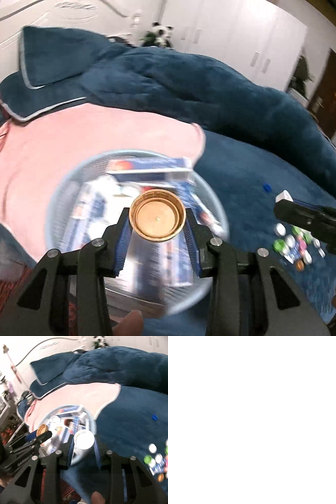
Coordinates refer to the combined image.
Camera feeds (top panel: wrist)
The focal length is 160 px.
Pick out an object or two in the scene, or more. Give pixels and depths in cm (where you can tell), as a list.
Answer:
- gold cap [156, 215]: 12.1 cm
- round mesh basket [217, 207]
- pink sheet [69, 145]: 33.1 cm

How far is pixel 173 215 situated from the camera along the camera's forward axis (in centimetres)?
12.1

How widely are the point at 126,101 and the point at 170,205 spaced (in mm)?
529

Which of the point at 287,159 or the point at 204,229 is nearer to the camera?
the point at 204,229

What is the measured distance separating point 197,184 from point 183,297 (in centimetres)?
17.7

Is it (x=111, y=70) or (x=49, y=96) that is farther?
(x=111, y=70)

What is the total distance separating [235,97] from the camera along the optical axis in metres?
0.53

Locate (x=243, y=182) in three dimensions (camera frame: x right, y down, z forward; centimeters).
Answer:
(21.9, 4.0, 41.9)

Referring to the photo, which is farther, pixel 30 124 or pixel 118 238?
pixel 30 124

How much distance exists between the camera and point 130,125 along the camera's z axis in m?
0.47

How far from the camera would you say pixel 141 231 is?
0.11 m

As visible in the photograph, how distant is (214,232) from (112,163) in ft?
0.61

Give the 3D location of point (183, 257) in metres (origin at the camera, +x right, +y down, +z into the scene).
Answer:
(0.019, 0.107, 0.168)

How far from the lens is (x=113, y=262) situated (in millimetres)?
65

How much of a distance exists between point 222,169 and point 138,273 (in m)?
0.36

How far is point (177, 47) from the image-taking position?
4.361 ft

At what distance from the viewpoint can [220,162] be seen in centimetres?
45.9

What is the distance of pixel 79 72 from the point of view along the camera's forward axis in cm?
52.4
